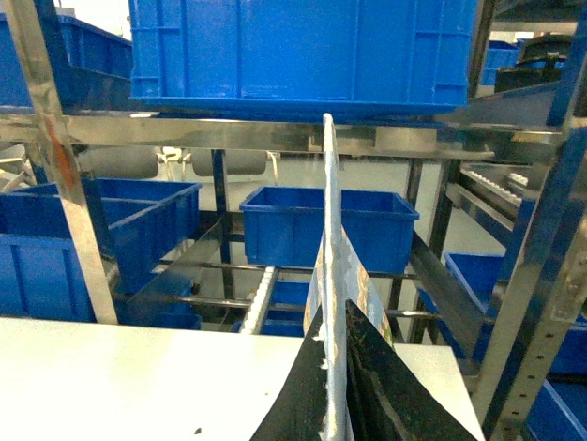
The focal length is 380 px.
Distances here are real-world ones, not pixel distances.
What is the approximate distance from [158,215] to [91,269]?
437 mm

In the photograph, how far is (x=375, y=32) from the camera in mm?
412

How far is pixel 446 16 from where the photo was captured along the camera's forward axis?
402 millimetres

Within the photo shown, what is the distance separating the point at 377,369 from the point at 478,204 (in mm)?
1012

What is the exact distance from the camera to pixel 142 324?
29.00 inches

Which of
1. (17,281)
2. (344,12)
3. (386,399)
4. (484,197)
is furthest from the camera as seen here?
(484,197)

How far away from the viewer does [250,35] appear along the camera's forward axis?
0.429 metres

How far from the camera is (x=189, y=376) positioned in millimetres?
543

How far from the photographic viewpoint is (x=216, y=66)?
442mm

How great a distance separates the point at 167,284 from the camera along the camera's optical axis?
2.878ft

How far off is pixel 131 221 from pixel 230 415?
1.648 feet

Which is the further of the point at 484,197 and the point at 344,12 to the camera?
the point at 484,197

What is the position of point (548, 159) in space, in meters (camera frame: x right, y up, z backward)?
(0.312, 0.075, -0.452)

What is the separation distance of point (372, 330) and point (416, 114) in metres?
0.411

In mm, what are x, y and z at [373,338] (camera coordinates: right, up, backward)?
(17, -24, -77)

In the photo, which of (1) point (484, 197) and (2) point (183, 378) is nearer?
(2) point (183, 378)

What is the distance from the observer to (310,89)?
0.438 meters

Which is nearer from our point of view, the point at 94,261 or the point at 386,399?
the point at 386,399

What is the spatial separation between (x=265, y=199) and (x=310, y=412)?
1.225m

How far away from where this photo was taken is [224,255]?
137.9 centimetres

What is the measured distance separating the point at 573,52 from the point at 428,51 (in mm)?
174

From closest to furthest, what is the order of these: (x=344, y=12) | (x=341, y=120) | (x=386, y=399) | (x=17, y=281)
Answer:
(x=386, y=399), (x=344, y=12), (x=341, y=120), (x=17, y=281)

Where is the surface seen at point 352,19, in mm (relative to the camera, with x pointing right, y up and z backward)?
(64, 219, -410)
